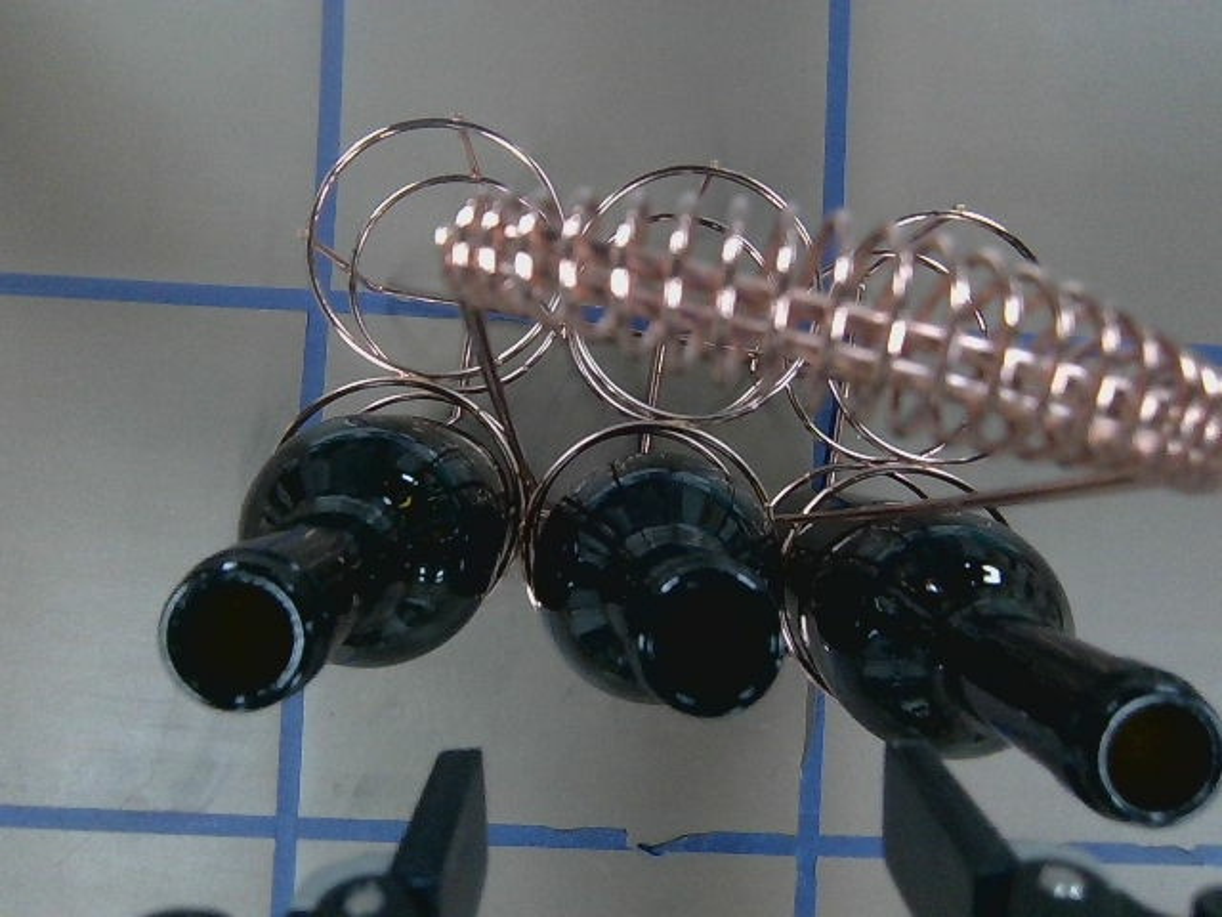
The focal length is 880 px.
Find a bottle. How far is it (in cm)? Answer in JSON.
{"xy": [379, 520], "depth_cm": 20.8}
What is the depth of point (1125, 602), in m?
0.417
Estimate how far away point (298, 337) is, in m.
0.402
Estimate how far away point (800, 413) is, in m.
0.409
